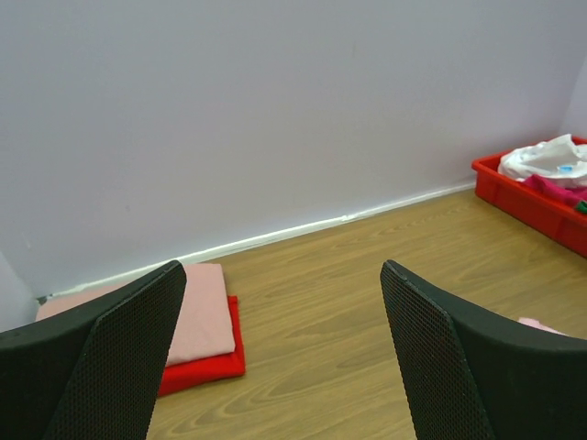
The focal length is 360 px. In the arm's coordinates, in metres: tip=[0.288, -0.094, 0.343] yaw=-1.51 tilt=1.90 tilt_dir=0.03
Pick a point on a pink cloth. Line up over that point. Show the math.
Pink cloth: pixel (203, 335)
Spot straight below the gripper: below the picture
Error right in the picture ~ -0.150 m
Error up in the picture ~ 0.223 m
Picture right, in the arm's axes = (cos(yaw), sin(yaw)) = (cos(-1.51), sin(-1.51)) = (0.061, -0.998)
Picture up, in the arm's axes = (-sin(yaw), cos(yaw)) = (0.998, 0.061)
Move = error right * picture right + error up * picture up = -0.150 * (0.061, -0.998) + 0.223 * (0.998, 0.061) = (0.213, 0.163) m
Goal = tip + move = (0.288, -0.094) + (0.213, 0.163) = (0.501, 0.069) m
Length of the move = sqrt(0.213**2 + 0.163**2) = 0.268 m
Lined up to begin with (within 0.02 m)? 0.268 >= 0.02, so no
